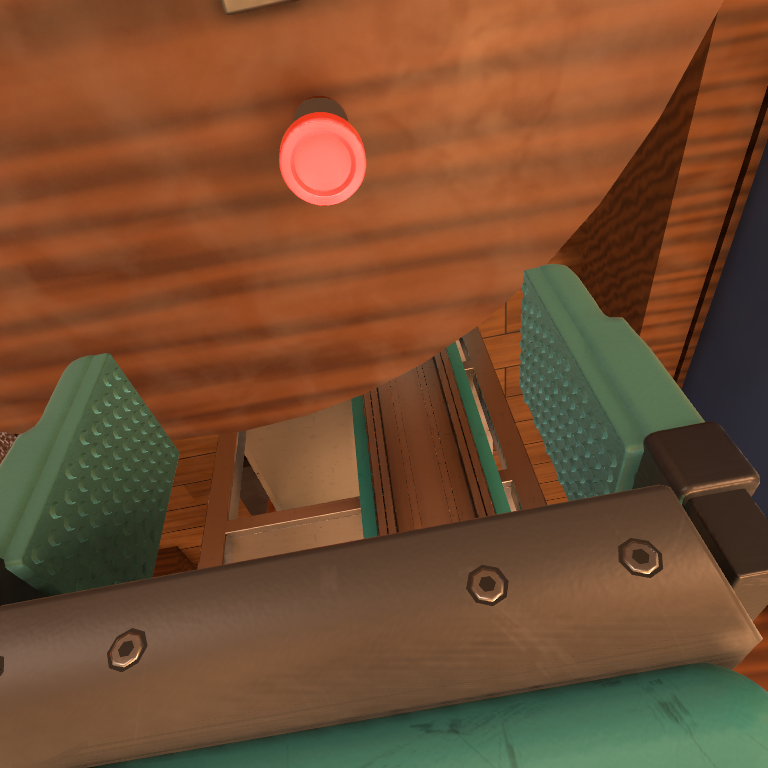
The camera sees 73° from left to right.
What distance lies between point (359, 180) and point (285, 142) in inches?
1.48

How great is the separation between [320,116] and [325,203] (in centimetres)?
3.9

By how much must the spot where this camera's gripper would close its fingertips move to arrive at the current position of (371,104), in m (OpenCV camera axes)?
(0.006, -0.146, 0.147)

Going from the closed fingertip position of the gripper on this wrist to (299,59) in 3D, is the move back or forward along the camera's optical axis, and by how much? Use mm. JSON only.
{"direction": "forward", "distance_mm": 130}

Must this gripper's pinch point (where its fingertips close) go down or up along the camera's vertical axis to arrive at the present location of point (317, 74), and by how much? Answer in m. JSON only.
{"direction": "up", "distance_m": 0.154}

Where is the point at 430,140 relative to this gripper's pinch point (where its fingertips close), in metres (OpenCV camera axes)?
(0.039, -0.134, 0.163)

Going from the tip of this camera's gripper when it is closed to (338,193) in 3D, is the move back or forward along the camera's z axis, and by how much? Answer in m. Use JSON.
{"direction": "forward", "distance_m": 0.122}

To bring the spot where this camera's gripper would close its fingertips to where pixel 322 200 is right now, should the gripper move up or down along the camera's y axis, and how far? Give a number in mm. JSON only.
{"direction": "up", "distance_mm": 86}

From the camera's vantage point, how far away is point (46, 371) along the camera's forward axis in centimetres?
37.7

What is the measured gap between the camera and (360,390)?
0.424 meters

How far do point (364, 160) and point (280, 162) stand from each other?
0.039 m

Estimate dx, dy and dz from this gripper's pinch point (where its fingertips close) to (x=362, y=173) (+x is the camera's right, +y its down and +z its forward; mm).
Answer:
(3, -96, 117)

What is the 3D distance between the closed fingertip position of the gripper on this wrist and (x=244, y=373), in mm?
283

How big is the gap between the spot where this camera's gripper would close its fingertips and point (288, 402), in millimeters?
302

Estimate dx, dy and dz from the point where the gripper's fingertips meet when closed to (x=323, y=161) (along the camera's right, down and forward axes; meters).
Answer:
(-0.015, -0.100, 0.113)

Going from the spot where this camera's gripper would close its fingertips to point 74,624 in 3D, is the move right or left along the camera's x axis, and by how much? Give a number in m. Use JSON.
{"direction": "left", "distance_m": 0.026}

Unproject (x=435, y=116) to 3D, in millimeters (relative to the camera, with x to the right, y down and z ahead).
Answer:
(28, -146, 286)

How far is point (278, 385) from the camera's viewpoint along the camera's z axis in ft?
1.347

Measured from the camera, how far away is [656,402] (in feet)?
0.272

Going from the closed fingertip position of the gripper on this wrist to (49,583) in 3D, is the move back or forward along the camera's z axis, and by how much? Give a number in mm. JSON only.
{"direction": "back", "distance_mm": 43}
